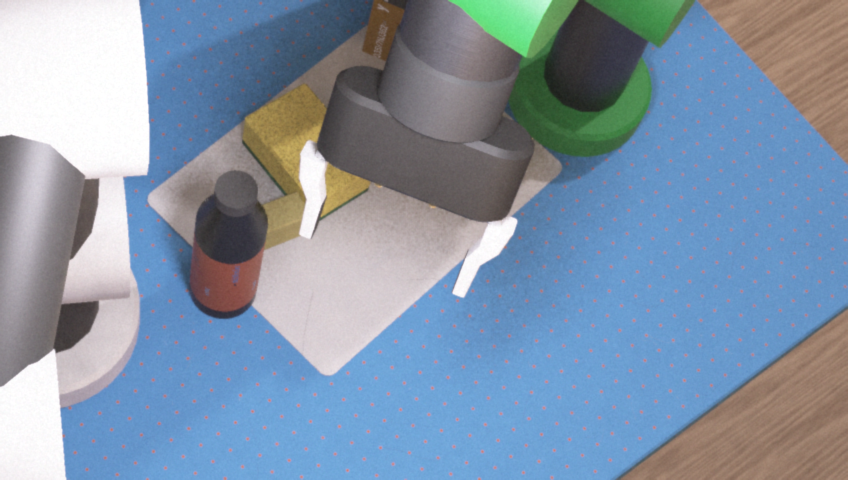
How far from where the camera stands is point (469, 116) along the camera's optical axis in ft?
3.039

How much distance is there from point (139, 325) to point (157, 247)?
0.068 metres

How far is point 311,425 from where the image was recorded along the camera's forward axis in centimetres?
126.7

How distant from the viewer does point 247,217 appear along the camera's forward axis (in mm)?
1174

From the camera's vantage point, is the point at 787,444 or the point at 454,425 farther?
the point at 787,444

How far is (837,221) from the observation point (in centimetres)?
142.6

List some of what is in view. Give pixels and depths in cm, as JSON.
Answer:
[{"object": "block", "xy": [283, 219], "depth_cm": 130.3}]

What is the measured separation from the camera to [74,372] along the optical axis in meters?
1.218

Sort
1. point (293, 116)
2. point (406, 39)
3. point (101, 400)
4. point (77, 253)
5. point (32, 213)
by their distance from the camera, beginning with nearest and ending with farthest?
point (32, 213), point (406, 39), point (77, 253), point (101, 400), point (293, 116)

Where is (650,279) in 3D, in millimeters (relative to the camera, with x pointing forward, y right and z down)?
(1371, 186, 32)

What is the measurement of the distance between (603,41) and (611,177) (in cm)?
15.0

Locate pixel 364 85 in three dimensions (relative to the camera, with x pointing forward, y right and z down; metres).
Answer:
(0.960, -0.034, -0.089)

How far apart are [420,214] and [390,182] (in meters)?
0.388

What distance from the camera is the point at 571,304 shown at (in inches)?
53.11

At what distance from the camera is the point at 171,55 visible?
1392 mm

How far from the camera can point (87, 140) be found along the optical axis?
796 millimetres

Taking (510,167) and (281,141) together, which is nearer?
(510,167)

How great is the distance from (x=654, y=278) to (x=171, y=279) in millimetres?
392
